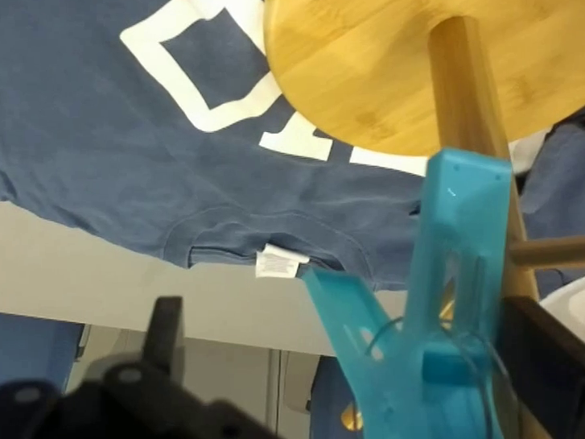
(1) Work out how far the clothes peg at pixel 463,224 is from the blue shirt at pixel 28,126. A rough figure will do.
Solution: 27 centimetres
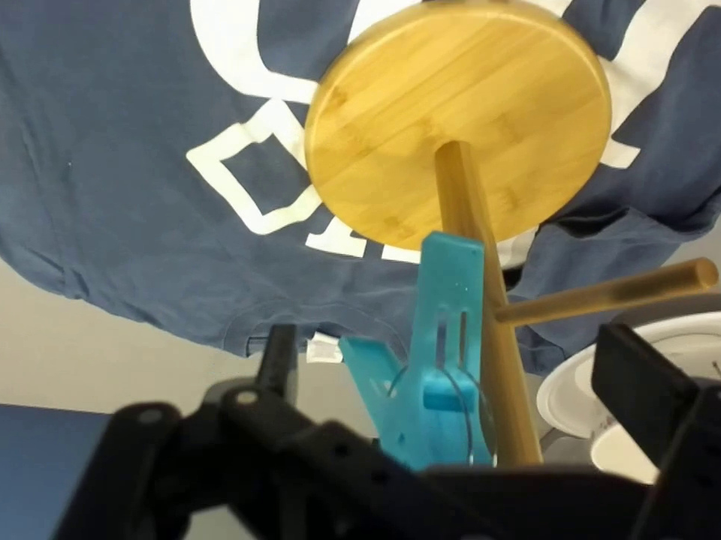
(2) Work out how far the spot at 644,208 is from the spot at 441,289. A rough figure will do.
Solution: 22 centimetres
